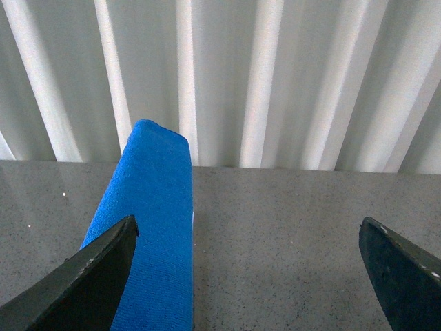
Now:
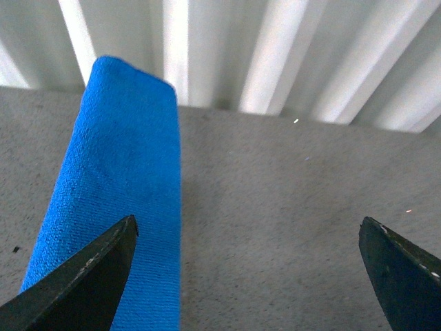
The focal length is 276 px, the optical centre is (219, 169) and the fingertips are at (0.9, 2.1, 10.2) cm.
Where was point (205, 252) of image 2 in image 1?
[215, 259]
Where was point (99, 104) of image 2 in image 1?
[136, 145]
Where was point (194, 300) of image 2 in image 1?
[207, 293]
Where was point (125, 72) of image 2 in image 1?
[154, 127]
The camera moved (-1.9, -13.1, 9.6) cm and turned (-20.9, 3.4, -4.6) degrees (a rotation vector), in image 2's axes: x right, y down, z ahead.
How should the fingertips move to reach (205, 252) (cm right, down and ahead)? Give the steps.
Match in image 1: (215, 259)
Lens distortion: small
Without the rotation = (215, 259) rotated by (20.9, -3.4, 4.6) degrees = (196, 154)
Disparity in y = 154 - 252 = -98 px
Pixels from centre = 154 - 169 = -15 px
Depth = (focal length * move down - pixels from centre * move ahead) / disparity = (276 * (-13.1) - (-15) * 9.6) / (-98) = (-3615.6 - (-144)) / (-98) = -3471.6 / (-98) = 35.4 cm
Right of the camera = (x - centre x) * depth / focal length = (205 - 219) * 35.4 / 276 = -1.8 cm
Down from the camera = (y - centre y) * depth / focal length = (252 - 169) * 35.4 / 276 = 10.6 cm
Offset = (right, down, depth) - fingertips = (-1.8, 10.6, 35.4) - (0.9, 2.1, 10.2) = (-2.7, 8.5, 25.2) cm
Between the fingers? no
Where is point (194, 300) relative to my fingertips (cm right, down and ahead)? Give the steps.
Match in image 1: (207, 293)
Lens distortion: small
Without the rotation = (207, 293) rotated by (20.9, -3.4, 4.6) degrees = (187, 183)
Disparity in y = 183 - 300 = -117 px
Pixels from centre = 183 - 169 = 14 px
Depth = (focal length * move down - pixels from centre * move ahead) / disparity = (276 * (-13.1) - 14 * 9.6) / (-117) = (-3615.6 - 134.4) / (-117) = -3750 / (-117) = 32.1 cm
Right of the camera = (x - centre x) * depth / focal length = (194 - 219) * 32.1 / 276 = -2.9 cm
Down from the camera = (y - centre y) * depth / focal length = (300 - 169) * 32.1 / 276 = 15.2 cm
Offset = (right, down, depth) - fingertips = (-2.9, 15.2, 32.1) - (0.9, 2.1, 10.2) = (-3.8, 13.1, 21.9) cm
Between the fingers? no
